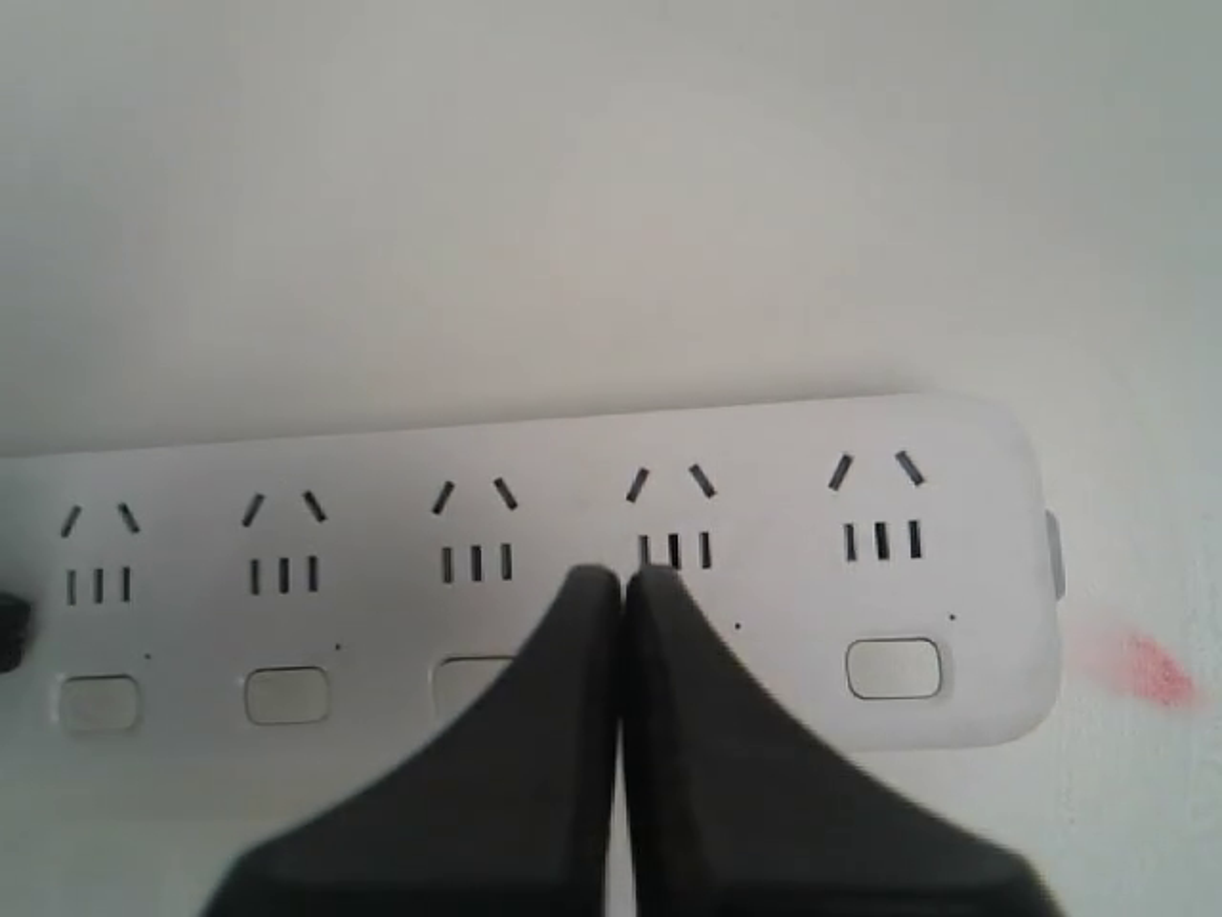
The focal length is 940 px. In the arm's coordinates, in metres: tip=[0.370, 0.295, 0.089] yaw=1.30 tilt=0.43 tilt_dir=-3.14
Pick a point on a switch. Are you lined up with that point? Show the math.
Switch: at (888, 669)
Going straight down, the gripper lands at: (661, 589)
Error right in the picture ~ 0.047 m
Error up in the picture ~ -0.012 m
Picture right, in the arm's axes = (cos(yaw), sin(yaw)) = (cos(1.30), sin(1.30)) = (0.267, 0.964)
Picture up, in the arm's axes = (-sin(yaw), cos(yaw)) = (-0.964, 0.267)
Move = error right * picture right + error up * picture up = 0.047 * (0.267, 0.964) + (-0.012) * (-0.964, 0.267) = (0.024, 0.042) m
Target = tip + move = (0.370, 0.295) + (0.024, 0.042) = (0.394, 0.337) m
Distance to move = sqrt(0.024**2 + 0.042**2) = 0.048 m
Lined up (within 0.02 m)? 0.048 >= 0.02, so no
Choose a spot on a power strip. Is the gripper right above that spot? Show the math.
Power strip: at (277, 602)
Going straight down, the gripper lands at: (661, 589)
Error right in the picture ~ -0.082 m
Error up in the picture ~ -0.002 m
Picture right, in the arm's axes = (cos(yaw), sin(yaw)) = (cos(1.30), sin(1.30)) = (0.267, 0.964)
Picture up, in the arm's axes = (-sin(yaw), cos(yaw)) = (-0.964, 0.267)
Move = error right * picture right + error up * picture up = -0.082 * (0.267, 0.964) + (-0.002) * (-0.964, 0.267) = (-0.020, -0.080) m
Target = tip + move = (0.370, 0.295) + (-0.020, -0.080) = (0.350, 0.215) m
Distance to move = sqrt((-0.020)**2 + (-0.080)**2) = 0.082 m
Lined up (within 0.02 m)? 0.082 >= 0.02, so no
